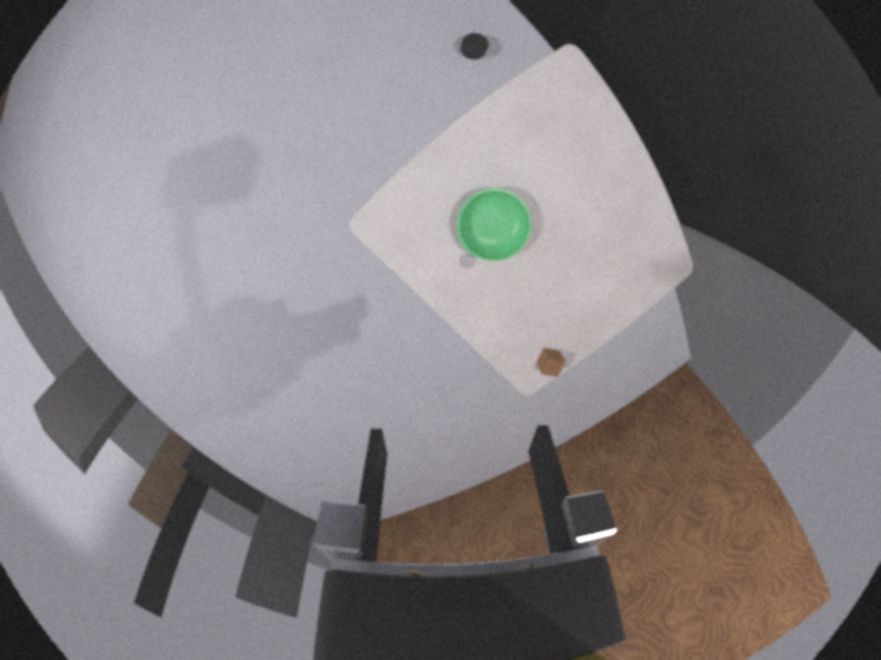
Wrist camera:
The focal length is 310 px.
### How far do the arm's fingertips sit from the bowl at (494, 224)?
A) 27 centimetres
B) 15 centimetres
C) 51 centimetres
A

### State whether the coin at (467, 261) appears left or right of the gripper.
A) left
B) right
B

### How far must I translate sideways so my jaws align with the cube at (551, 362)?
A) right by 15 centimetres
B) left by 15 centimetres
A

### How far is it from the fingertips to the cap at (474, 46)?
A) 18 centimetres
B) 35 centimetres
B

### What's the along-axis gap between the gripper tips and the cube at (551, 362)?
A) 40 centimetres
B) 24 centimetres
B

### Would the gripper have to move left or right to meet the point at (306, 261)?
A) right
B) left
B

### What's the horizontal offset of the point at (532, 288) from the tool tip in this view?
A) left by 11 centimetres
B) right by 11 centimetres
B

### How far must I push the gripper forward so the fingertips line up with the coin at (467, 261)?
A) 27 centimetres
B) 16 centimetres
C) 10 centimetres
A

